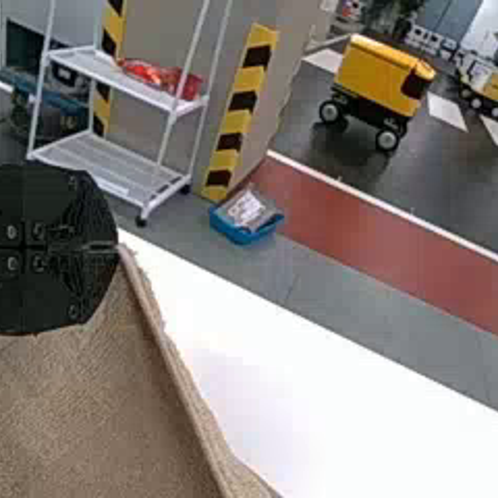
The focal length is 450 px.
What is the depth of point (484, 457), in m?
0.33
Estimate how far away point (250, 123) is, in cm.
199.9
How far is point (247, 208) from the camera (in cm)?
195.1
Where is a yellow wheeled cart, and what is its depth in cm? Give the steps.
Position in the image: (378, 79)
Edges: (335, 73), (416, 111)
Span in pixels = √((416 - 335)² + (111 - 73)²) = 89 px
Actual span ≈ 72.1 cm
Depth = focal length × actual span / span in pixels = 450 × 72.1 / 89 = 364.6 cm
